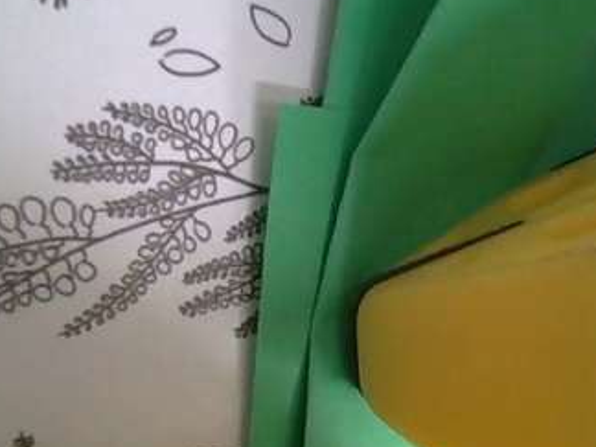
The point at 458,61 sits 9 cm from the camera.
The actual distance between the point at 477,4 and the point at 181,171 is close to 4 cm.
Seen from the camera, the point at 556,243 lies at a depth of 6 cm.
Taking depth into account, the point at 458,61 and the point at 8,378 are 6 cm apart.
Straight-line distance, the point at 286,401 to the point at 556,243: 4 cm.
